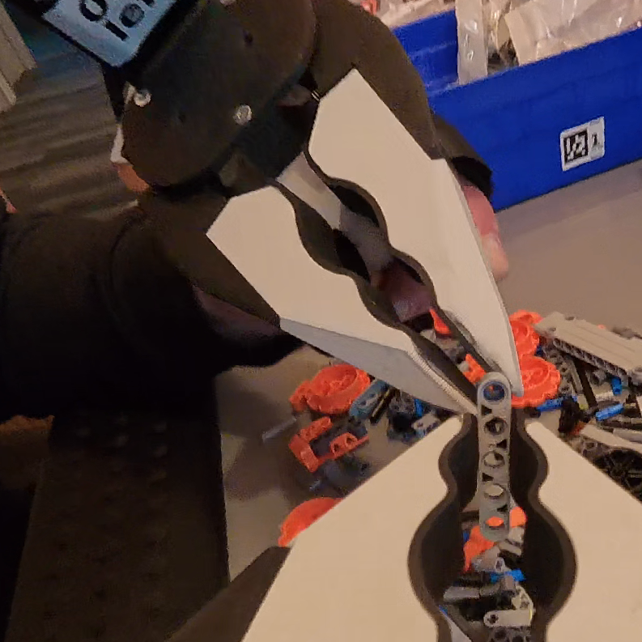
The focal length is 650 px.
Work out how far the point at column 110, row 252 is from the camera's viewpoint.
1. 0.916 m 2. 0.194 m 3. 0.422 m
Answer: 3
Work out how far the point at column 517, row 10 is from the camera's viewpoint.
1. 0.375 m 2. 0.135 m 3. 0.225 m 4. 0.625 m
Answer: 4
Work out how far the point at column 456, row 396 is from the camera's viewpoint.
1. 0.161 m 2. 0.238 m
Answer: 1
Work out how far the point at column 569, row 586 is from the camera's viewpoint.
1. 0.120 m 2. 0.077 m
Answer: 2
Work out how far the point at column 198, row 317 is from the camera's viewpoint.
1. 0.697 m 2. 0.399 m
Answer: 2
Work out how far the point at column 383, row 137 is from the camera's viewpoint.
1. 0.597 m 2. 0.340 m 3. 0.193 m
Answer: 3
